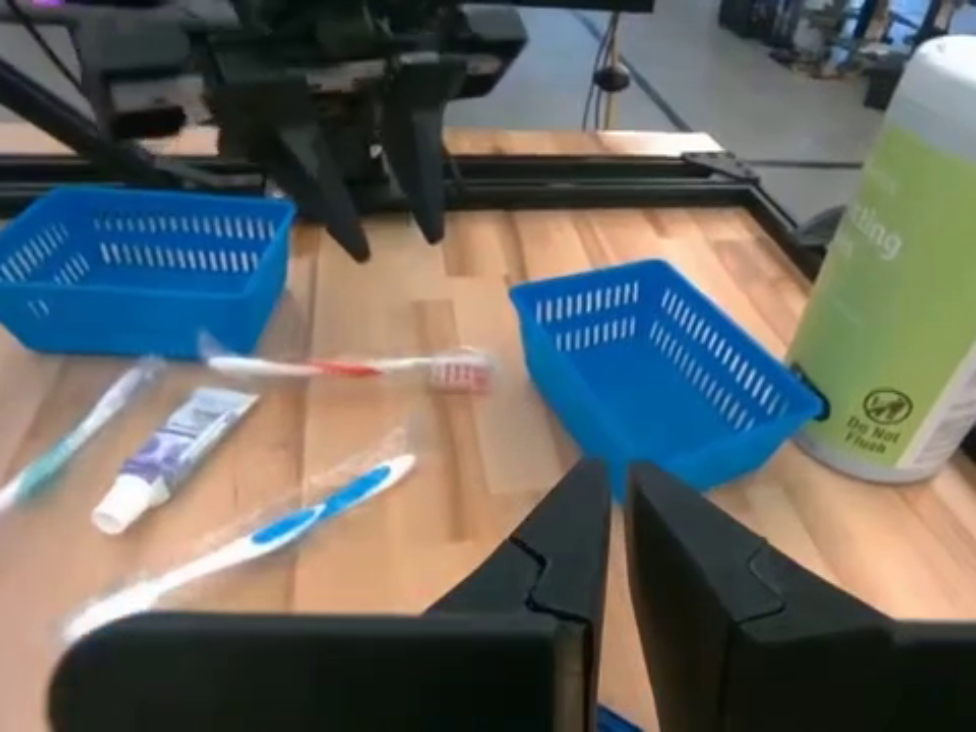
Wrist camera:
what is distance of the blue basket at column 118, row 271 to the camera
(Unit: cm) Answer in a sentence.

The estimated depth of the blue basket at column 118, row 271 from the camera is 44.5 cm.

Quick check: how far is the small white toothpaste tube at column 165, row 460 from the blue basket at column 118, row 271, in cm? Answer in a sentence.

The segment joining the small white toothpaste tube at column 165, row 460 and the blue basket at column 118, row 271 has a length of 20.4 cm.

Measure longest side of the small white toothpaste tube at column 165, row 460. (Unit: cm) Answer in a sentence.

The estimated length of the small white toothpaste tube at column 165, row 460 is 9.6 cm.

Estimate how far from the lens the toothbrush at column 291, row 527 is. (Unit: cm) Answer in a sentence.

Looking through the camera, the toothbrush at column 291, row 527 is about 30.4 cm away.

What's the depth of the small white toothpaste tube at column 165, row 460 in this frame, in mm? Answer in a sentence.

In this image, the depth of the small white toothpaste tube at column 165, row 460 is roughly 315 mm.

